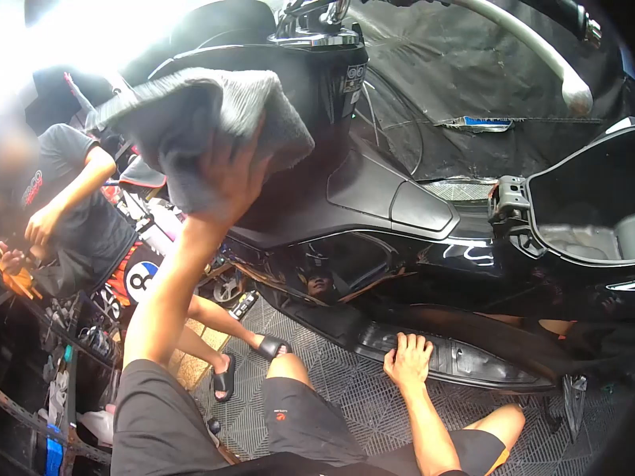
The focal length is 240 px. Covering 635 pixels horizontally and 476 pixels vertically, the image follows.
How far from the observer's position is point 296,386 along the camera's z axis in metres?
0.576

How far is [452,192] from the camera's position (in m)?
1.299

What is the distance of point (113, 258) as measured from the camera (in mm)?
594

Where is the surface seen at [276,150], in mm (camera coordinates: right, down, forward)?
(-47, -103, 273)

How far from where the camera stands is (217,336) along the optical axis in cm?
143.2

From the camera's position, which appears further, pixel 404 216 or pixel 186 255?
pixel 404 216

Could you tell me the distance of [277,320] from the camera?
1274 millimetres

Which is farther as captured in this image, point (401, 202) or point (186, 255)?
point (401, 202)

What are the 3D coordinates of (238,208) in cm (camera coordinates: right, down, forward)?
(-10.0, -3.8, 29.8)

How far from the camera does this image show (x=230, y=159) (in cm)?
24.6

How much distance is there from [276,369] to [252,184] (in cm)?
57.7

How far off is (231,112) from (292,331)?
1187mm

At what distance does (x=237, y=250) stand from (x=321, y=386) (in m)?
0.684

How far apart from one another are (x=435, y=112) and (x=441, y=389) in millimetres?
1304

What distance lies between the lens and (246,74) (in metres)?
0.174

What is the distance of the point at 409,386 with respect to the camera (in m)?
0.456

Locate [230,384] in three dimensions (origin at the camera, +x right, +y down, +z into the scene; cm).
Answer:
(-42.9, 75.7, 102.7)

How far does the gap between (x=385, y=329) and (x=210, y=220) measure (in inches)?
21.69

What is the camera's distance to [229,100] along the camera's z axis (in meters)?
0.160

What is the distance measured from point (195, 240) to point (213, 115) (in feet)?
0.576
